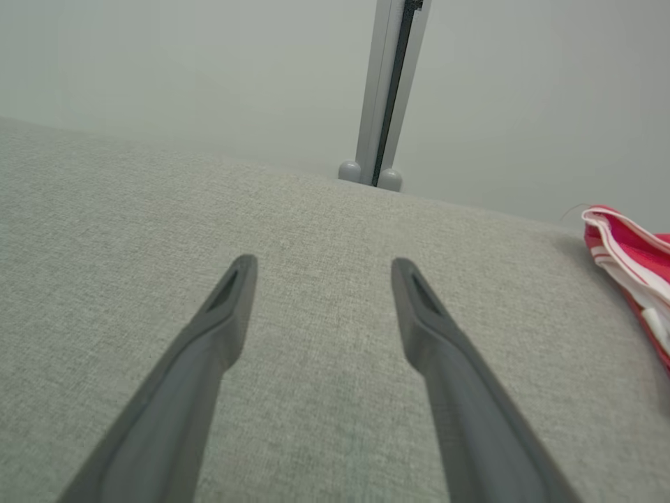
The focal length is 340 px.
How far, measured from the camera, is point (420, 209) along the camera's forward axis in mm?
276

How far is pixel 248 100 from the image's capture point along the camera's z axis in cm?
55.6

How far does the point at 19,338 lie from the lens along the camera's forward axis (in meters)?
0.144

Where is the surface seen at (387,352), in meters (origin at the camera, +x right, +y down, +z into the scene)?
(0.024, 0.047, 0.160)

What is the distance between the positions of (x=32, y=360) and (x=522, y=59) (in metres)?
0.549

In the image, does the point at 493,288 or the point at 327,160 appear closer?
the point at 493,288

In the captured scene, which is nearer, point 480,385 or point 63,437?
point 480,385

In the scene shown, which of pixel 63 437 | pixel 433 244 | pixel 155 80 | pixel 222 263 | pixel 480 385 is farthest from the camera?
pixel 155 80

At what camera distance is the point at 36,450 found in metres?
0.113

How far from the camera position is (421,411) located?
14.0cm

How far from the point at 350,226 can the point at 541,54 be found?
38.1 cm

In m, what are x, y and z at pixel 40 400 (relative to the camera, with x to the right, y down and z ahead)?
(-0.115, 0.058, 0.126)

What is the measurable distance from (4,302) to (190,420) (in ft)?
0.540

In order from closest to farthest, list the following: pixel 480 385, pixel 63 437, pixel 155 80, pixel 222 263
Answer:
pixel 480 385 → pixel 63 437 → pixel 222 263 → pixel 155 80

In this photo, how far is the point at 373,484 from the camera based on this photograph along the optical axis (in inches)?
4.68

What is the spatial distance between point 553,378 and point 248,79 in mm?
555

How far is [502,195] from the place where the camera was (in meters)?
0.547

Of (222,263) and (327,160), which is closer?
(222,263)

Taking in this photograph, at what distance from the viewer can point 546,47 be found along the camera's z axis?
1.352ft

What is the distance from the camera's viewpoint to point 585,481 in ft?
0.416

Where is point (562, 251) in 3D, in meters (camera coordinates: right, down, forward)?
(0.166, 0.000, 0.250)

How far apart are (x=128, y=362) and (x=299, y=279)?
3.50 inches

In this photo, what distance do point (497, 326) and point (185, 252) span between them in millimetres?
178
